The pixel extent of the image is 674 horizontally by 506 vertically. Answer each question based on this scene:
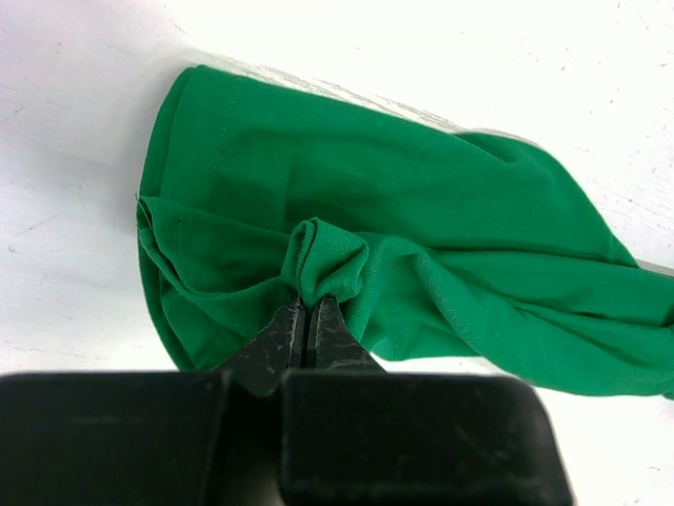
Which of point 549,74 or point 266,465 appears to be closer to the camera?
point 266,465

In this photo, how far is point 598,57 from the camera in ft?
0.748

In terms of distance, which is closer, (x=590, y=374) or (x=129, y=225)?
(x=129, y=225)

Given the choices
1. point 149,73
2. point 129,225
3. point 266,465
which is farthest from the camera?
point 129,225

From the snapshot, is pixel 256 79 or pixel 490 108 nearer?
pixel 256 79

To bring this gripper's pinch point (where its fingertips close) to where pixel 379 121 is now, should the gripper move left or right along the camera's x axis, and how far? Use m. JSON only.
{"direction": "right", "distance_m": 0.030}

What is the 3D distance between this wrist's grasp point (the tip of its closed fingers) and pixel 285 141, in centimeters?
8.5

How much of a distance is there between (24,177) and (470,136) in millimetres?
216

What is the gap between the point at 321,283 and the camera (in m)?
0.148

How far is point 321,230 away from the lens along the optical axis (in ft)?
0.493

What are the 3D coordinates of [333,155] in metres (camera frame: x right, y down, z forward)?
(0.002, -0.049, 0.202)

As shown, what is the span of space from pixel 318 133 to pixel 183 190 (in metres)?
0.067

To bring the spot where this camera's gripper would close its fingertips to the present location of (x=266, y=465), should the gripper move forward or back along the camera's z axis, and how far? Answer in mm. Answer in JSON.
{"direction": "back", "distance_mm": 89}

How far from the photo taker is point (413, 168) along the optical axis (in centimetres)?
21.4

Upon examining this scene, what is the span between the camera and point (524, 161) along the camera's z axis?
22.9 cm

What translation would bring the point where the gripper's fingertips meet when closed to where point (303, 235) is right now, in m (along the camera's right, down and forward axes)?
(-0.004, -0.025, 0.003)

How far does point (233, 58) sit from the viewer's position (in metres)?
0.180

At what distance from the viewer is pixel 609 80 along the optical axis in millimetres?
236

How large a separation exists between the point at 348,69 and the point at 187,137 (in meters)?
0.081

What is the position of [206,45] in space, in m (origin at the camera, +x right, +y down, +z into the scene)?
(-0.052, -0.090, 0.175)

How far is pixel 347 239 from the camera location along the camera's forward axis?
0.515 ft

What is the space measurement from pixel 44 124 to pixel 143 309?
0.315 ft

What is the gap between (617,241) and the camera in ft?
0.916

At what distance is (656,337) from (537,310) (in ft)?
0.356

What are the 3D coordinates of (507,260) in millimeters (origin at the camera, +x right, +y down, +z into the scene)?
(109, 2, 252)

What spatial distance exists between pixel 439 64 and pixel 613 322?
224mm

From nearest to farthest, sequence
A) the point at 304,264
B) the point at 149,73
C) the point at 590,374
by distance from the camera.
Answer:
the point at 304,264
the point at 149,73
the point at 590,374
